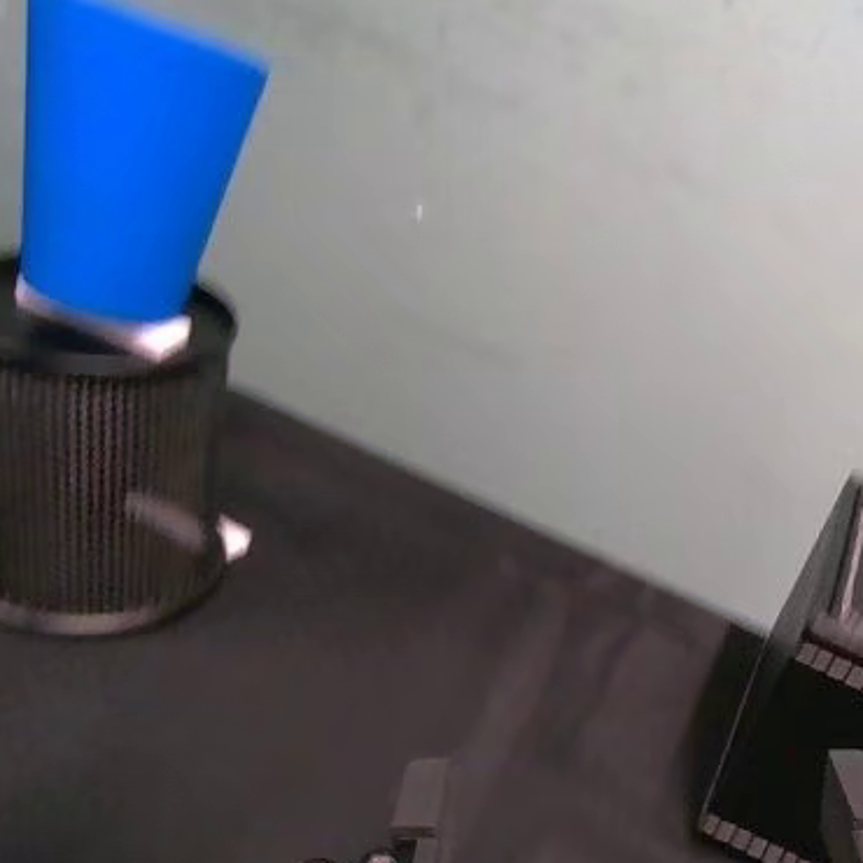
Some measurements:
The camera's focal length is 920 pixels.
Give me the depth of the blue cup near (131, 145).
=> 24.0 cm
length the blue cup near (131, 145) please
=> 8.7 cm
